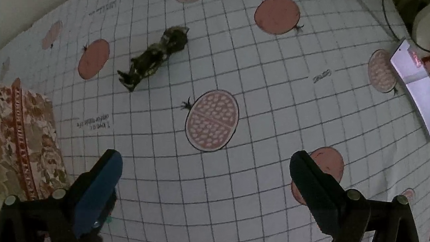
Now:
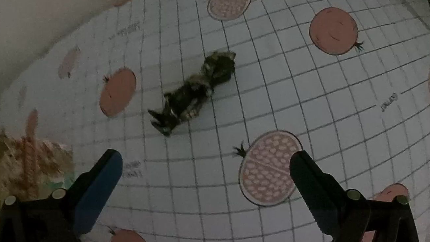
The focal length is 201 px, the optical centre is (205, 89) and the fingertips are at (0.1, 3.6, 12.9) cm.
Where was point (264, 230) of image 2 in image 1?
[205, 173]
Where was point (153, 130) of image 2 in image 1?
[121, 88]
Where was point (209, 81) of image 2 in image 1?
[166, 48]
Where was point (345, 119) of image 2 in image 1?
[276, 85]
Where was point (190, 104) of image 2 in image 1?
[150, 66]
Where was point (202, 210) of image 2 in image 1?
[155, 154]
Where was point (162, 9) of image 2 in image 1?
out of view
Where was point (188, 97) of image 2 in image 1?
[149, 61]
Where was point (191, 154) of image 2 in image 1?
[148, 107]
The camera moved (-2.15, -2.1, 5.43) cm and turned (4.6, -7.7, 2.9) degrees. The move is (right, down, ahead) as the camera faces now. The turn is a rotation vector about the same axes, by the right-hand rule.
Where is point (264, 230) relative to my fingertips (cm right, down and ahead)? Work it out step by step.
Match in image 1: (205, 173)
Lens distortion: too large to triangulate
Estimated depth: about 14.8 cm
Right of the camera: about 5.6 cm
Down from the camera: about 13.2 cm
Offset = (right, down, depth) - fingertips = (5.6, 13.2, 14.8) - (0.1, 3.6, 12.9) = (5.5, 9.6, 1.9) cm
Would closing now pinch that exact spot? no
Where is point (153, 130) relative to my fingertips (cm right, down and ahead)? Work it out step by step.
Match in image 1: (121, 88)
Lens distortion: small
With the camera's turn undone = (121, 88) rotated by (-4.6, 7.7, -2.9) degrees = (151, 107)
Disparity in y = 107 - 130 = -23 px
Pixels from centre = 107 - 89 = 18 px
Depth = (focal length * move down - pixels from centre * move ahead) / disparity = (201 * (-2.1) - 18 * 5.43) / (-23) = (-422.1 - 97.74) / (-23) = -519.84 / (-23) = 22.6 cm
Right of the camera: about -6.0 cm
Down from the camera: about 4.7 cm
Offset = (right, down, depth) - fingertips = (-6.0, 4.7, 22.6) - (0.1, 3.6, 12.9) = (-6.1, 1.1, 9.7) cm
Would closing now pinch that exact spot? no
